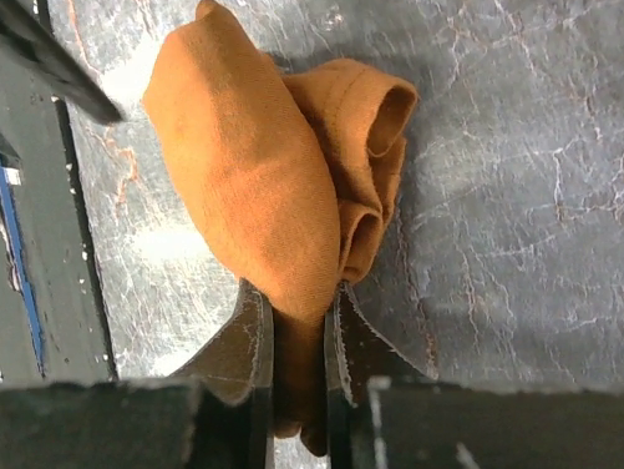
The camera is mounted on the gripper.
The range from the camera to the spot at pixel (x=217, y=111) is 11.5 cm.
Looking through the camera, the spot at pixel (x=501, y=110) is about 12.7 cm away.
The spot at pixel (x=229, y=70) lies at roughly 11.6 cm from the camera.
In the depth comparison of the spot at pixel (x=334, y=342) and the spot at pixel (x=4, y=167), the closer one is the spot at pixel (x=334, y=342).
The z-distance from the camera to the spot at pixel (x=224, y=304) is 19.7 cm.
Looking through the camera, the spot at pixel (x=620, y=343) is about 12.4 cm away.
The Euclidean distance from the spot at pixel (x=217, y=111) to the spot at pixel (x=4, y=167) measures 20.2 cm.
The segment joining the spot at pixel (x=334, y=342) and the spot at pixel (x=620, y=343) has a length of 8.0 cm.
